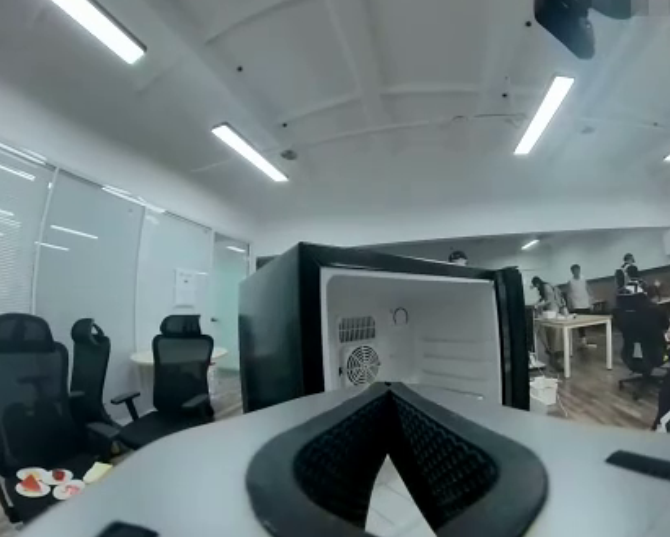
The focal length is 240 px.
Q1. Relative to the camera, is the surface at (x=242, y=244) farther off than the fridge at (x=385, y=333)?
A1. yes

Q2. The surface at (x=215, y=433): less than 0.2 meters from camera?
A2. yes

Q3. Compared with the surface at (x=498, y=222), is the surface at (x=333, y=201) farther from the camera?
A3. yes

Q4. What depth does the camera see the surface at (x=475, y=146) at?
A4. 3.23 meters

